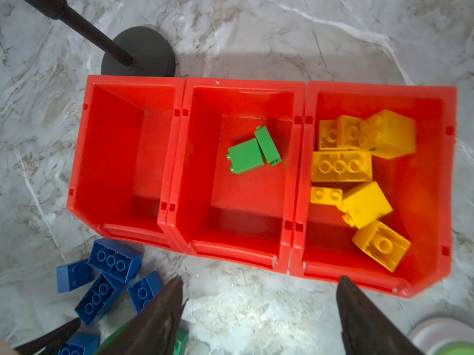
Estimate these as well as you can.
<question>To stop the green lego at pixel x=263, y=137 from being pushed sideways into the yellow lego at pixel x=376, y=238, which side of the green lego at pixel x=263, y=137 should a stopper go on, right or left, as the camera sees it?</question>
<answer>right</answer>
<question>If the camera image is displayed rotated a half-turn, which side, right or left, would the green lego at pixel x=263, y=137 be on relative to the yellow lego at pixel x=376, y=238?</question>
<answer>right</answer>
<question>If the screen darkens row by row starting at the bottom, which of the yellow lego at pixel x=376, y=238 or the green lego at pixel x=263, y=137 goes dark first?</question>
<answer>the yellow lego</answer>
<question>Scanning the photo bottom row first and moving up, which gets encountered later, the green lego at pixel x=263, y=137 or the yellow lego at pixel x=376, y=238?</question>
<answer>the green lego</answer>
